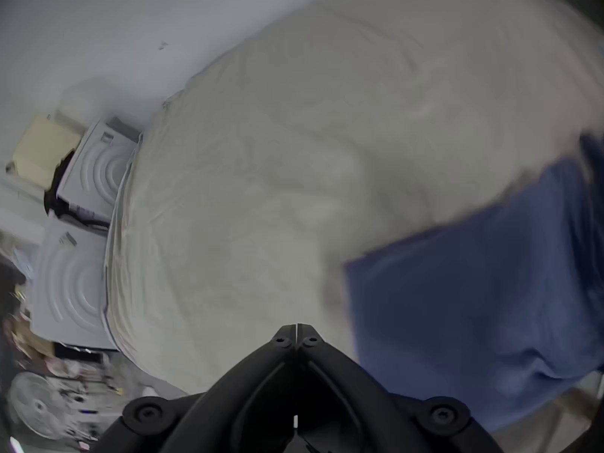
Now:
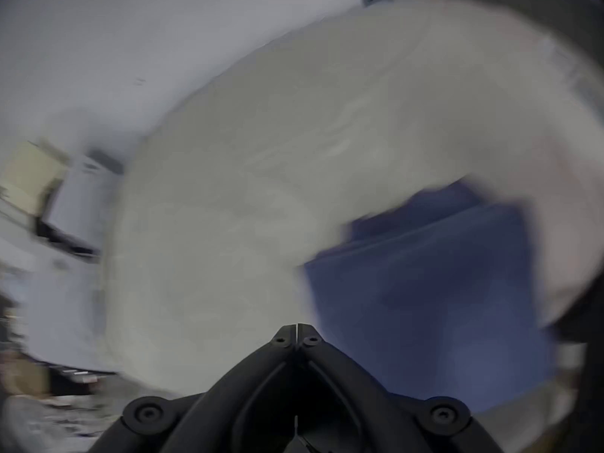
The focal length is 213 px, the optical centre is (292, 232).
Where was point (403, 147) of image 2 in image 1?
[452, 111]
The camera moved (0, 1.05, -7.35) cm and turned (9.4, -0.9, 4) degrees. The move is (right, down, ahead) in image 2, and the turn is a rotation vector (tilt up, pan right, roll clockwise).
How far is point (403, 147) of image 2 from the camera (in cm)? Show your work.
In image 1: (452, 111)
Lens distortion: too large to triangulate
Estimated depth: about 21.1 cm
